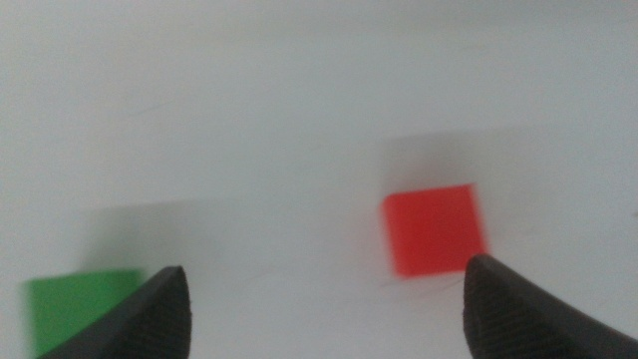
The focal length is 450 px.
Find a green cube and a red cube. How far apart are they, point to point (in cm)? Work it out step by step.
Green cube: at (81, 303), depth ≈ 25.1 cm
Red cube: at (434, 229), depth ≈ 24.9 cm
Difference in the image plane ≈ 20.0 cm
Depth difference = 25.1 - 24.9 = 0.2 cm
Total distance = √(difference in the image plane² + depth difference²) = √(20.0² + 0.2²) = 20.0 cm
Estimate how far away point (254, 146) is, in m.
0.317
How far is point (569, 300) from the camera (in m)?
0.288
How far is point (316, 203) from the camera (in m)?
0.307
